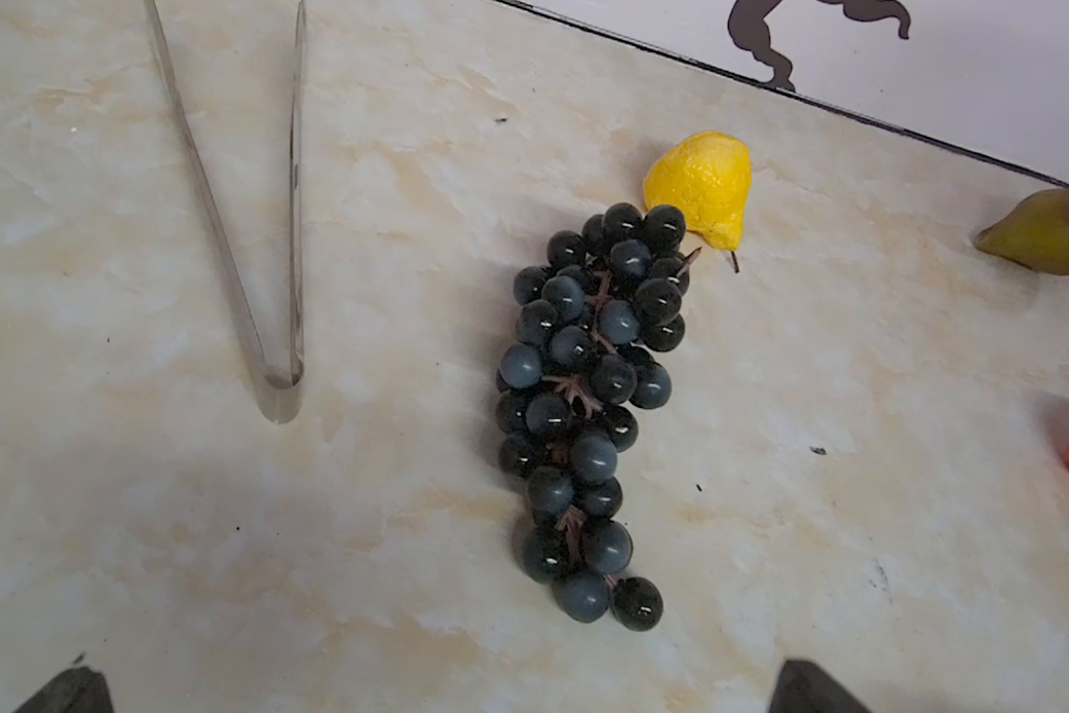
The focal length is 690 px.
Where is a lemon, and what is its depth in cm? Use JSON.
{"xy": [698, 179], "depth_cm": 36.5}
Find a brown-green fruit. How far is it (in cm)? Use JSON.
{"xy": [1047, 234], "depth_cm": 44.0}
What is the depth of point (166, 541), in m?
0.240
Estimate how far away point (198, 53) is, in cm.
38.6
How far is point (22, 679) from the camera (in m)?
0.209
